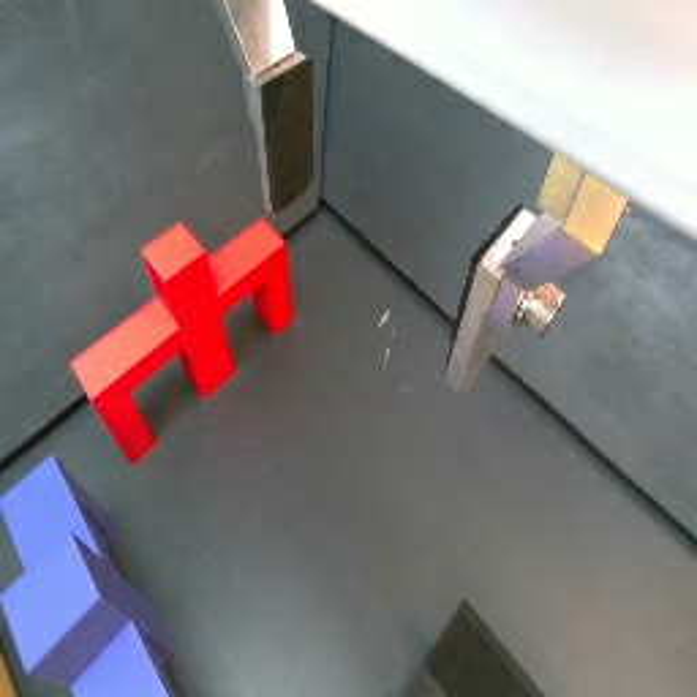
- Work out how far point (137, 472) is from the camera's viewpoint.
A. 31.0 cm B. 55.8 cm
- A.
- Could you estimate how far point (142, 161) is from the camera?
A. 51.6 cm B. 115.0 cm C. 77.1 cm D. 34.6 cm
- D.
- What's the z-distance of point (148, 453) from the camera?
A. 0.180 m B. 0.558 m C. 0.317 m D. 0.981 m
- C.
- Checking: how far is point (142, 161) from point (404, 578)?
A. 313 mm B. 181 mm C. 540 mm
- A.
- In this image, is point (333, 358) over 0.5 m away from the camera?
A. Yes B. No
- B.
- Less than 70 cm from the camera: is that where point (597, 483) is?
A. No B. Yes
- B.
